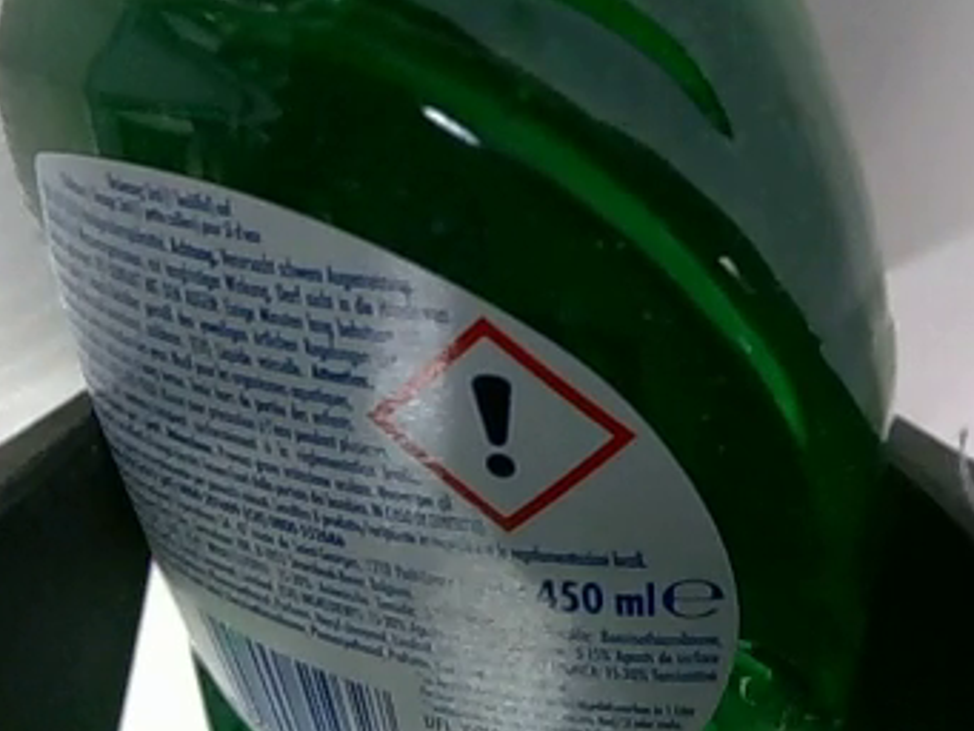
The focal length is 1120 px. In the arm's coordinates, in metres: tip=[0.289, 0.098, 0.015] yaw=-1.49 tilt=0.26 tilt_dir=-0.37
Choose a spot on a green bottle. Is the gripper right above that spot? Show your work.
Green bottle: at (432, 152)
Going straight down, the gripper lands at: (490, 394)
Offset right in the image ≈ -0.008 m
Offset up in the image ≈ 0.059 m
Image right, in the arm's axes = (cos(yaw), sin(yaw)) = (cos(-1.49), sin(-1.49)) = (0.081, -0.997)
Image up, in the arm's axes = (-sin(yaw), cos(yaw)) = (0.997, 0.081)
Move = offset right × image right + offset up × image up = -0.008 × (0.081, -0.997) + 0.059 × (0.997, 0.081) = (0.058, 0.013) m
Target = tip + move = (0.289, 0.098) + (0.058, 0.013) = (0.347, 0.111) m
Length of the move = √(0.058² + 0.013²) = 0.059 m
Lined up (within 0.02 m)? 0.059 ≥ 0.02, so no
